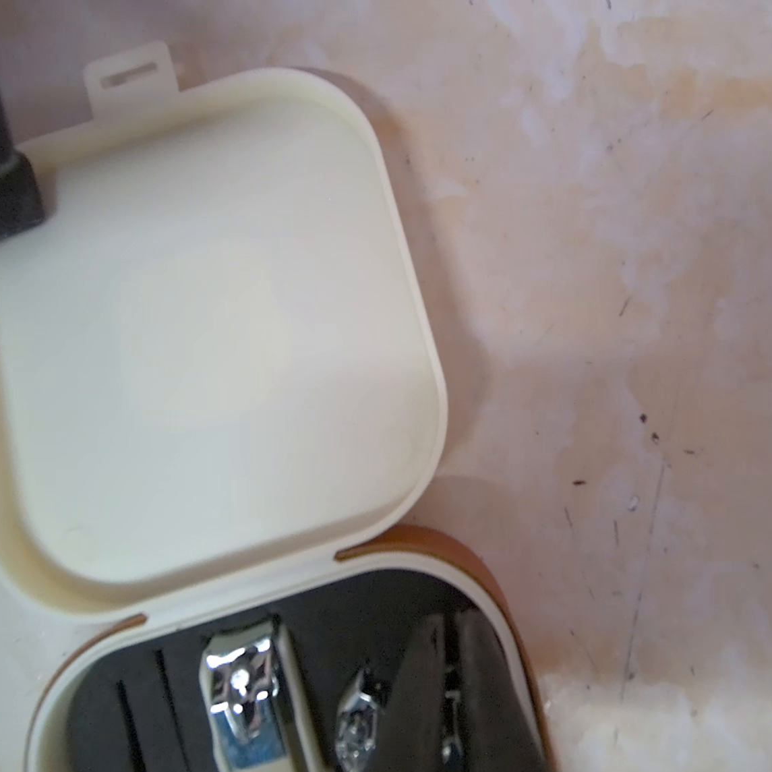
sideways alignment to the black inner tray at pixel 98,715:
Left by 8 cm.
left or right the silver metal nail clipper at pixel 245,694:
Left.
